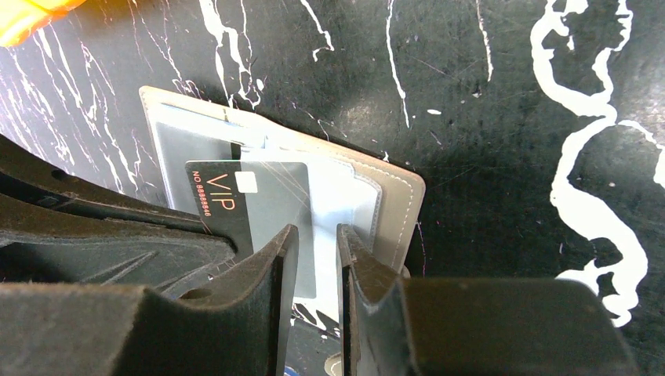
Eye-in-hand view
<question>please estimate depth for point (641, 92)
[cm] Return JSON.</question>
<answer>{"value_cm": 7.9}</answer>
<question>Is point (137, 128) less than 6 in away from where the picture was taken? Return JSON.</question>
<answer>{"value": false}</answer>
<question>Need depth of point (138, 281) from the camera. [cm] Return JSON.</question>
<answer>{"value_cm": 16.2}</answer>
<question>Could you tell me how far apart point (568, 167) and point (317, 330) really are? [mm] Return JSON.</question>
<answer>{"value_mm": 171}</answer>
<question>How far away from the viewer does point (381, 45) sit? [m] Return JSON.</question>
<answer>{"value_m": 0.111}</answer>
